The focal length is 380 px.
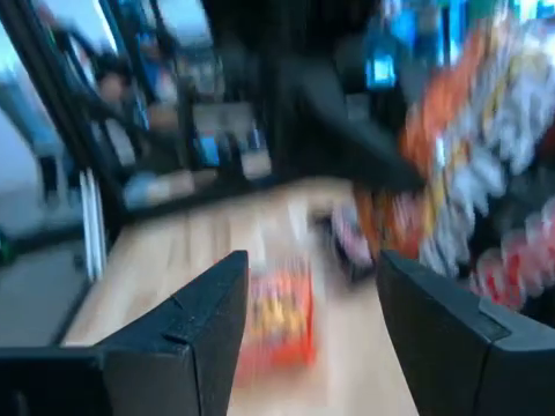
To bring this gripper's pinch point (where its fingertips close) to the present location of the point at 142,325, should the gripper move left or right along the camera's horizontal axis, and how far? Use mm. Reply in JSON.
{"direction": "left", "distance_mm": 36}

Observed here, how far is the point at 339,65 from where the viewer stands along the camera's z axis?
20.5 cm

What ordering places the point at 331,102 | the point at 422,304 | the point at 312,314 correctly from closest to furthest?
1. the point at 422,304
2. the point at 331,102
3. the point at 312,314

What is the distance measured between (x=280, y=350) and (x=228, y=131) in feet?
0.640

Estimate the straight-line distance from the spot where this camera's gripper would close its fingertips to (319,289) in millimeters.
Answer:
297

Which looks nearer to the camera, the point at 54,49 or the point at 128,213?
the point at 54,49

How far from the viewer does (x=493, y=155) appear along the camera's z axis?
0.407 ft

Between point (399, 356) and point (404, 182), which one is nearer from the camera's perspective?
point (399, 356)

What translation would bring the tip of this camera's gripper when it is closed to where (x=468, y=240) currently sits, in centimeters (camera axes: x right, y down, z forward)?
(5.4, -0.7, 2.1)

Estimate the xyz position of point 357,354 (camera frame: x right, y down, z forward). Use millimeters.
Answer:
(67, 122, 314)

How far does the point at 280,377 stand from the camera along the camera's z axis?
31.3 cm

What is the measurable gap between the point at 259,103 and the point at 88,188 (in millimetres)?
482

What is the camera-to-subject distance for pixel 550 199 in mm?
110

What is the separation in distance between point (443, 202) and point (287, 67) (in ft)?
0.305

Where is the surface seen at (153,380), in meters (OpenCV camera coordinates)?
(-0.015, 0.021, 0.047)

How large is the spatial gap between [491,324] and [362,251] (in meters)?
0.329

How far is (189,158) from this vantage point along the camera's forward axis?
0.180m

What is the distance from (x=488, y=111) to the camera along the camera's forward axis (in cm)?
12.6

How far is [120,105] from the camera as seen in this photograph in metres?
0.569

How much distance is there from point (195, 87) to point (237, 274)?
0.111m

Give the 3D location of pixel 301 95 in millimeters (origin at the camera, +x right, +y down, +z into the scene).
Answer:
(11, -52, 172)

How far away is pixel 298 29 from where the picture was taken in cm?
19.9

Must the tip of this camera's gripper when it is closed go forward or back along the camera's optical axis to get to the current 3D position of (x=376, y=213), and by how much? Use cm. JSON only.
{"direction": "forward", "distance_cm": 6.1}

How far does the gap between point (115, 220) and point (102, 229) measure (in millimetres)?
61

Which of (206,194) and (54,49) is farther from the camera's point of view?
(206,194)

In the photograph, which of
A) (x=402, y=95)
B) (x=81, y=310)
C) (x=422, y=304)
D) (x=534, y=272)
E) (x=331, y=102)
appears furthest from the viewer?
(x=81, y=310)

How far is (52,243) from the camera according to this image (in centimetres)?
63.9
